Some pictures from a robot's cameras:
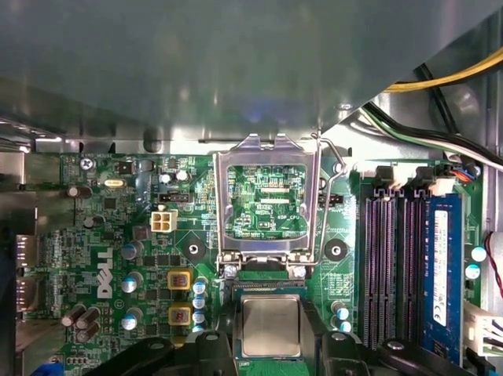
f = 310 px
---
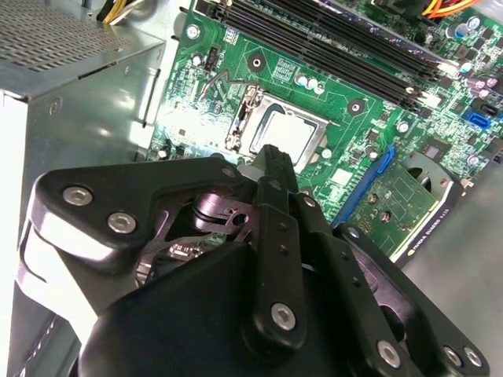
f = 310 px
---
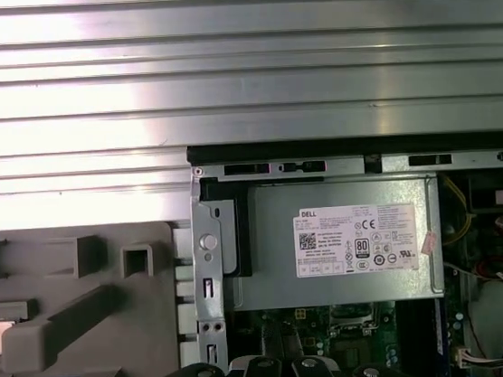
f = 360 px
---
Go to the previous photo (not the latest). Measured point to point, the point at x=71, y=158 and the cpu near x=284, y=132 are 5.6 inches apart.
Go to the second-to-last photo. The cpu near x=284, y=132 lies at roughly 8.6 inches from the camera.
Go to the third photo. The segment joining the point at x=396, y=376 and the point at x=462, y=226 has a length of 9.6 inches.
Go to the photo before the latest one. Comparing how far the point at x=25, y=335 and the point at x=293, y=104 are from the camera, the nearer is the point at x=25, y=335.
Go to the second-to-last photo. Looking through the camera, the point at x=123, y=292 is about 2.7 inches away.
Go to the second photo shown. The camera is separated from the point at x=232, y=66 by 8.0 inches.
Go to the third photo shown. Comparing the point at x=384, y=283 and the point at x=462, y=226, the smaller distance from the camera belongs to the point at x=384, y=283.
